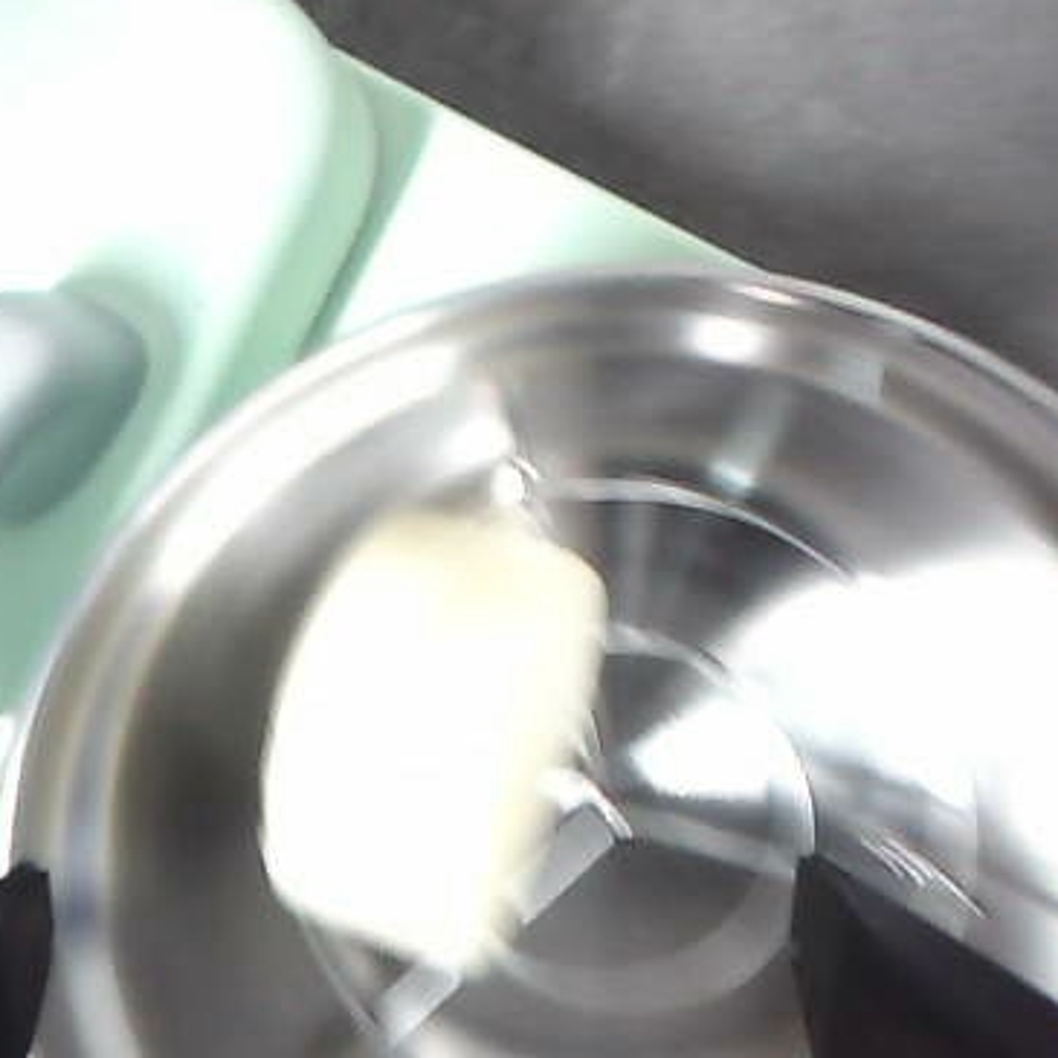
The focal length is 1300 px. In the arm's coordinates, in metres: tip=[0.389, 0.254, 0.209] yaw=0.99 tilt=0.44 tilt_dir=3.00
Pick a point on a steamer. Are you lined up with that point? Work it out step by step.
Steamer: at (630, 801)
Going straight down, the gripper lands at: (507, 815)
Gap right in the image ≈ 0.016 m
Gap up in the image ≈ 0.000 m
Image right, in the arm's axes = (cos(yaw), sin(yaw)) = (cos(0.99), sin(0.99)) = (0.549, 0.836)
Image up, in the arm's axes = (-sin(yaw), cos(yaw)) = (-0.836, 0.549)
Move = gap right × image right + gap up × image up = 0.016 × (0.549, 0.836) + 0.000 × (-0.836, 0.549) = (0.009, 0.013) m
Goal = tip + move = (0.389, 0.254) + (0.009, 0.013) = (0.398, 0.267) m
Length of the move = √(0.009² + 0.013²) = 0.016 m
Lined up (within 0.02 m)? 0.016 < 0.02, so yes
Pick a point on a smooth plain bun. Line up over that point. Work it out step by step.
Smooth plain bun: at (427, 726)
Going straight down, the gripper lands at: (507, 815)
Gap right in the image ≈ -0.010 m
Gap up in the image ≈ 0.012 m
Image right, in the arm's axes = (cos(yaw), sin(yaw)) = (cos(0.99), sin(0.99)) = (0.549, 0.836)
Image up, in the arm's axes = (-sin(yaw), cos(yaw)) = (-0.836, 0.549)
Move = gap right × image right + gap up × image up = -0.010 × (0.549, 0.836) + 0.012 × (-0.836, 0.549) = (-0.016, -0.002) m
Goal = tip + move = (0.389, 0.254) + (-0.016, -0.002) = (0.373, 0.252) m
Length of the move = √((-0.016)² + (-0.002)²) = 0.016 m
Lined up already (within 0.02 m)? 0.016 < 0.02, so yes
